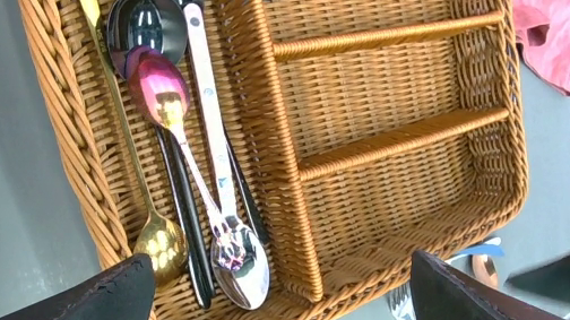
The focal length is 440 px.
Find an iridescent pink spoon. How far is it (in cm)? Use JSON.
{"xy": [160, 89], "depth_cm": 26.1}
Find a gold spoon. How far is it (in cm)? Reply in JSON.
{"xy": [162, 240], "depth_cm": 28.8}
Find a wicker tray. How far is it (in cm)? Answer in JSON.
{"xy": [370, 89], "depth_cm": 39.3}
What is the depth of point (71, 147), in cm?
21.9
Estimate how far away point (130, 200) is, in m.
0.287
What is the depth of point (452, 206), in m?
0.459
